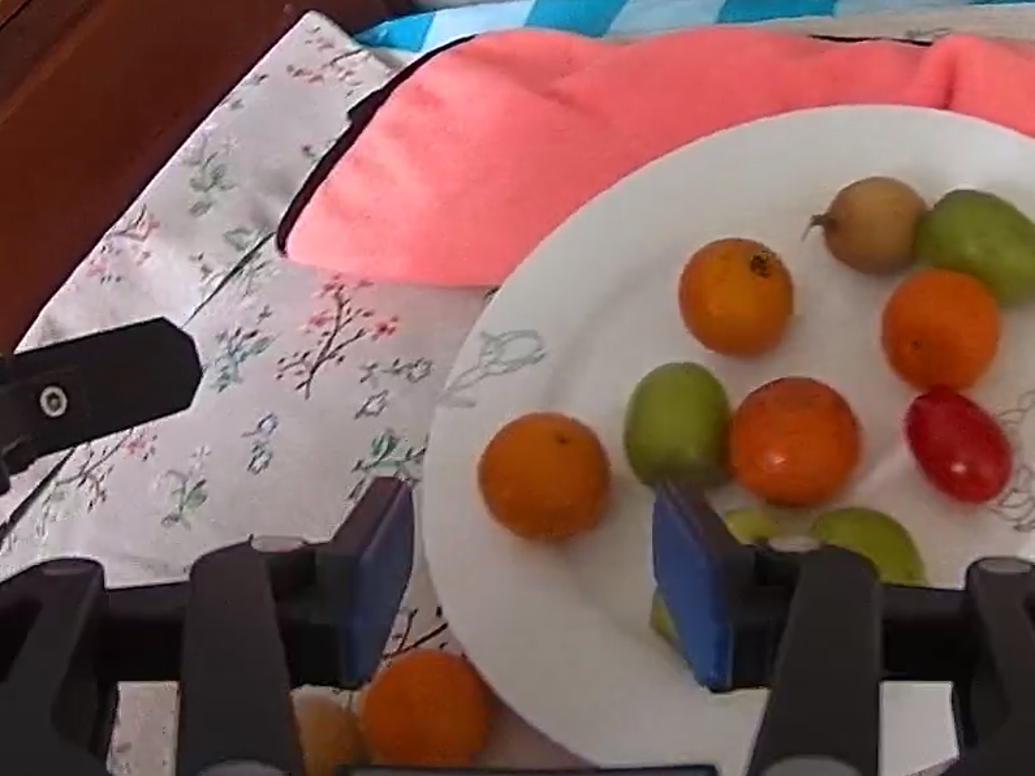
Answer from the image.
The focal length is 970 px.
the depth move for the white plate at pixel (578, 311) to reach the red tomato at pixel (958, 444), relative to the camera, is closer
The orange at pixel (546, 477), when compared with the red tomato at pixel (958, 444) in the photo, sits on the left.
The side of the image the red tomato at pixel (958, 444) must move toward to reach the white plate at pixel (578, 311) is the left.
